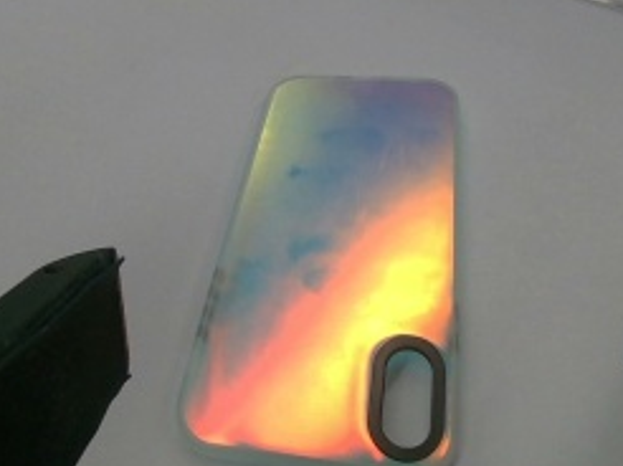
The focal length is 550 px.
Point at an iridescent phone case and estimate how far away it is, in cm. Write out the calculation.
Pixel: (333, 300)
Opposite edges: (216, 274), (454, 283)
Span in pixels = sqrt((454 - 216)^2 + (283 - 274)^2) = 238 px
Physical span: about 7.6 cm
Depth = focal length * physical span / span in pixels = 550 * 7.6 / 238 = 17.6 cm
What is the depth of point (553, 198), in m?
0.19
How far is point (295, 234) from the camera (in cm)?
18.8
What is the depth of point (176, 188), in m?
0.20
